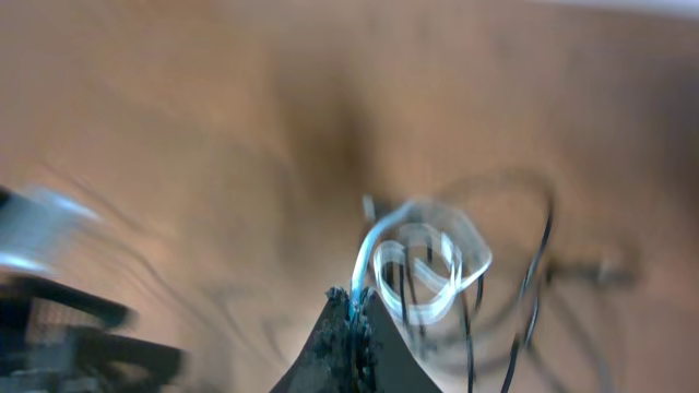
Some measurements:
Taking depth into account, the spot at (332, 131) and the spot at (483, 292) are 0.281 m apart.
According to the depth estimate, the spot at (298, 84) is 0.533 m from the camera.
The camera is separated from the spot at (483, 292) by 0.392 m.
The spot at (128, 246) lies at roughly 0.555 m from the camera.
